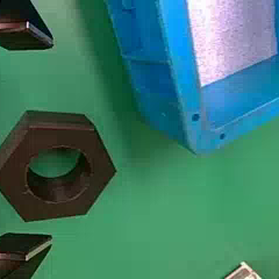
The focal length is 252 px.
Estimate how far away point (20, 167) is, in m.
0.19
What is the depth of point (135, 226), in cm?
32.9
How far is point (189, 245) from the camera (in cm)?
39.5
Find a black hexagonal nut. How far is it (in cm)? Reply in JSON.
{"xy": [51, 137], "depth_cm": 19.7}
